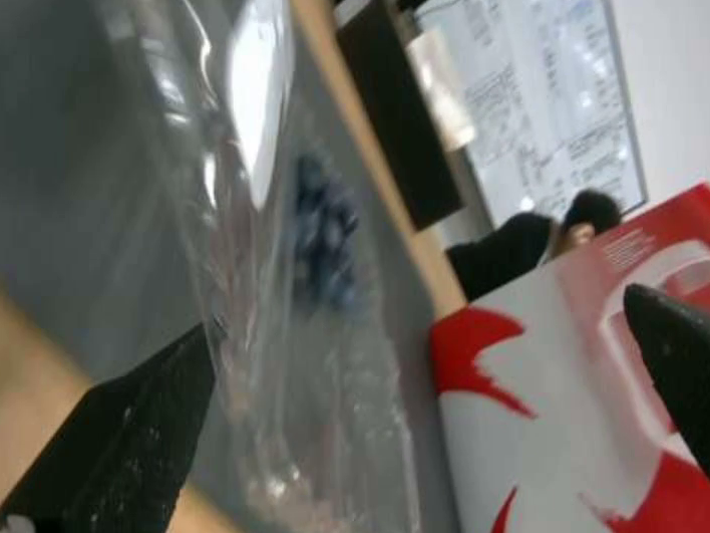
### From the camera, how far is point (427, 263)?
68.2 centimeters

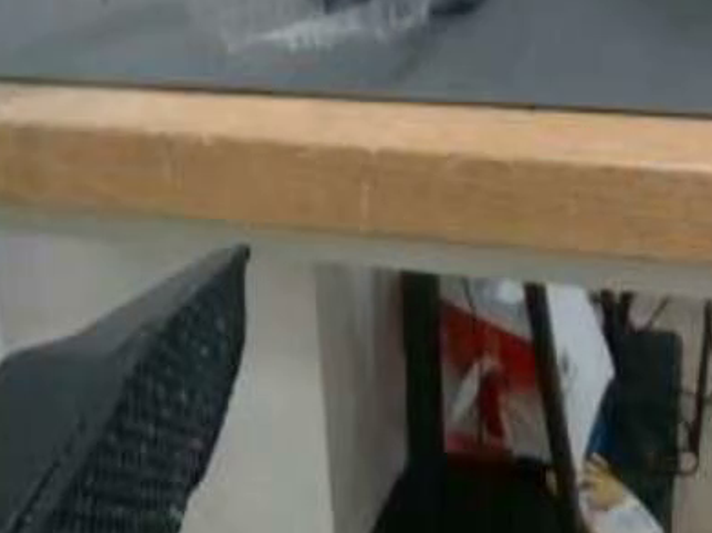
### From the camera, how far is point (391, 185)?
27.2 centimeters

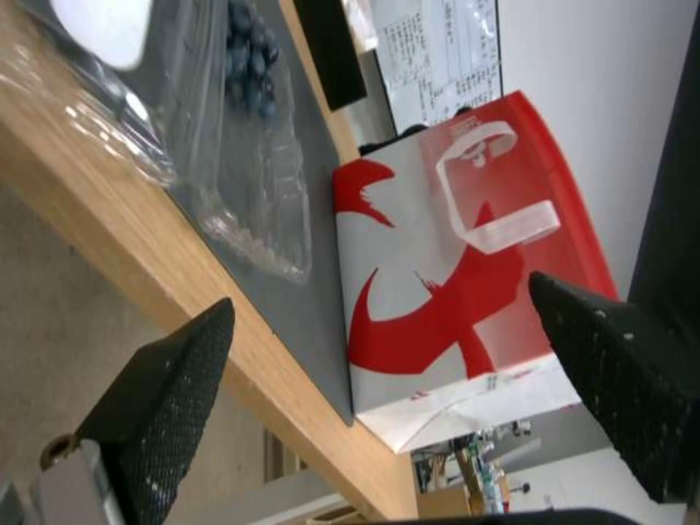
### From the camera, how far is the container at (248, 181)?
28.7 centimeters

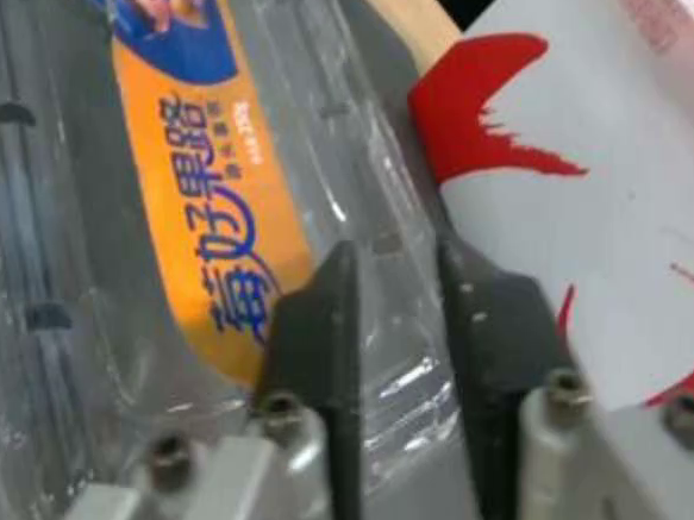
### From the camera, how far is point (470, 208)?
36.2 centimeters

